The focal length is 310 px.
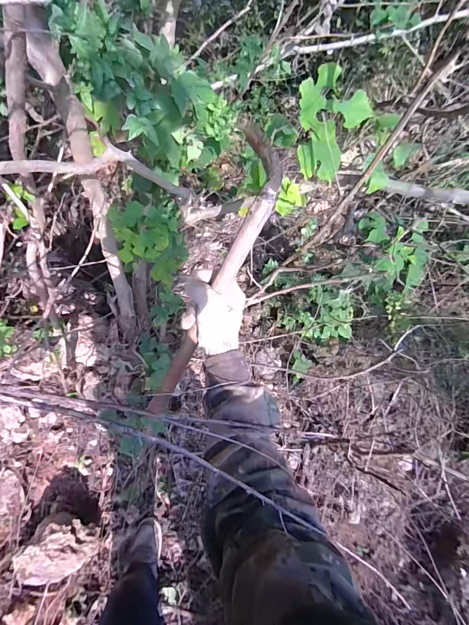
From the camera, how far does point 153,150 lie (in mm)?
494

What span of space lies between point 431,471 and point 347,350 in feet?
1.645

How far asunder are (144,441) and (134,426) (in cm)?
6.8

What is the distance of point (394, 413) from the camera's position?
1.452m

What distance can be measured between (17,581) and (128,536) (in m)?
0.332

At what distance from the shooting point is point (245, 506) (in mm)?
402

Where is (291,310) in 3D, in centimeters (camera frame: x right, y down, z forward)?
(26.6, -2.8, 150.8)

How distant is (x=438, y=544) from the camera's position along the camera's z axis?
1190 mm

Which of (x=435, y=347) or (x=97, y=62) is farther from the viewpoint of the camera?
(x=435, y=347)

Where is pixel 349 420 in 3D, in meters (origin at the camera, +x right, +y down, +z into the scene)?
(0.485, 0.443, 1.418)

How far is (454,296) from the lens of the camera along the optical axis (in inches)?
58.72

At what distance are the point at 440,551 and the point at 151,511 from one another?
978mm

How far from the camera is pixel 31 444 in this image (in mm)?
1151

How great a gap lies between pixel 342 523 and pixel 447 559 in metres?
0.324

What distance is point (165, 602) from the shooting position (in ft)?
3.475

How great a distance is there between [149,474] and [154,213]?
1.016 meters

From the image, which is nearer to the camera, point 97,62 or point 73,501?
point 97,62

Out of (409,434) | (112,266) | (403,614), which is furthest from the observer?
(409,434)

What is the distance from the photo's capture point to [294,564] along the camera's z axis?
0.317 m

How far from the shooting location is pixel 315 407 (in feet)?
4.679

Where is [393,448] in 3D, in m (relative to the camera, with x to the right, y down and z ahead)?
(0.642, 0.535, 1.381)

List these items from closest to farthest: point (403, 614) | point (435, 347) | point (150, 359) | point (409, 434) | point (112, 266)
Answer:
point (112, 266) → point (150, 359) → point (435, 347) → point (403, 614) → point (409, 434)

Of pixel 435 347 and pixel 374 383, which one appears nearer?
pixel 435 347
